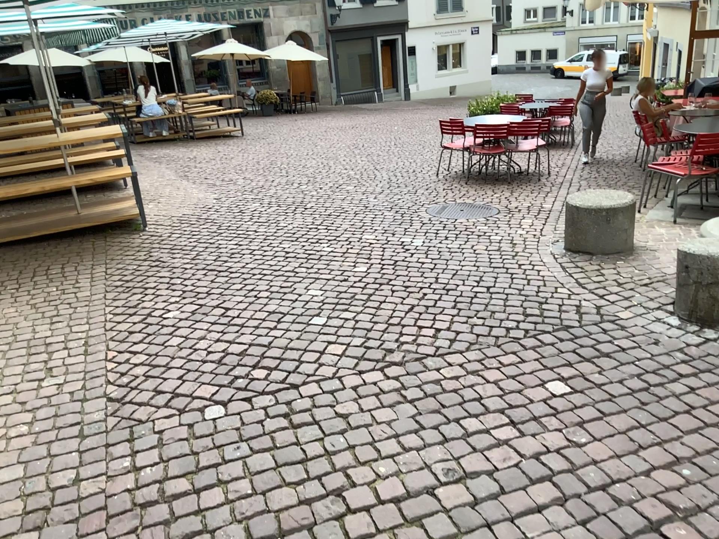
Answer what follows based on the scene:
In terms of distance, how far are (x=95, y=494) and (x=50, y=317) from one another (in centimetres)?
197

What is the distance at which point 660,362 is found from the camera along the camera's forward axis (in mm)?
2863

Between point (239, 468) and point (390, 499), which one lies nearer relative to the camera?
point (390, 499)

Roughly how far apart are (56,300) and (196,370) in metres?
1.69

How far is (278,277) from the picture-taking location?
429 cm

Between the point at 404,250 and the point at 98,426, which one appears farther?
the point at 404,250

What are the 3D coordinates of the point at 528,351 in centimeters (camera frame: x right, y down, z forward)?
(89, 42, 305)

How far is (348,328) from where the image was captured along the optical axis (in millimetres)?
3404

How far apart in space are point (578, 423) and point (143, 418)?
1.86 meters

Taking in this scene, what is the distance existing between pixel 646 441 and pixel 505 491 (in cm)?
65

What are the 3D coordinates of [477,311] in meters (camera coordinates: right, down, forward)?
(0.74, 0.25, 3.57)

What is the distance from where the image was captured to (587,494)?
2016mm

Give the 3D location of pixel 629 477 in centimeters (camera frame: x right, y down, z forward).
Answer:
(97, 73, 209)

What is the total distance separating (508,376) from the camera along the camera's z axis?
281 centimetres

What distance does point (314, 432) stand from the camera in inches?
96.7

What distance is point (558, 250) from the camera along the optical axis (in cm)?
468

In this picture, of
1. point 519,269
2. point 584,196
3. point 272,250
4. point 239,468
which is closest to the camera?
point 239,468

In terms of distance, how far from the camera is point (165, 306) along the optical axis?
3881 millimetres

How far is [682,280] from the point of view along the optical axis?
127 inches

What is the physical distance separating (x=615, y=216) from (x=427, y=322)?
191 centimetres

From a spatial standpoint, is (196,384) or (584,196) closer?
(196,384)

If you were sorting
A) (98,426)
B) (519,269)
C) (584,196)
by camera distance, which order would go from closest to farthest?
(98,426)
(519,269)
(584,196)

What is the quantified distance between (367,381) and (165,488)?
1.03 meters
